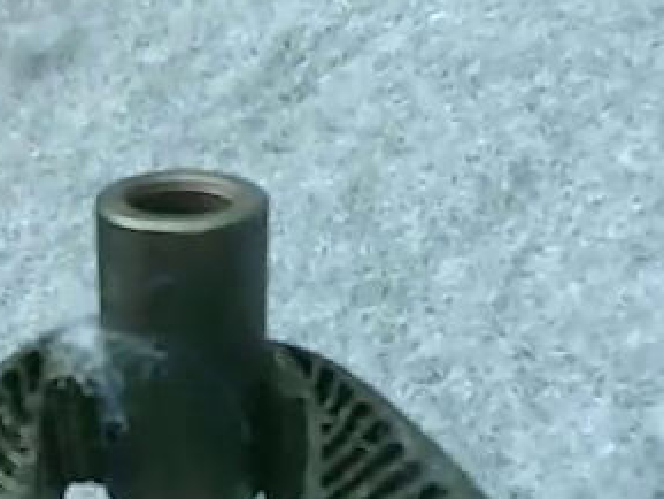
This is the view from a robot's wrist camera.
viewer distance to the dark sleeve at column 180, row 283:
0.098 m
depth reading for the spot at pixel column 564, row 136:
0.187 m
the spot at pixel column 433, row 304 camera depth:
0.185 m
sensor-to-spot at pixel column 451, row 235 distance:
0.187 m
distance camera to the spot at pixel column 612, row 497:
0.172 m
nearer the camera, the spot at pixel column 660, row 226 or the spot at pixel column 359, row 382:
the spot at pixel column 359, row 382
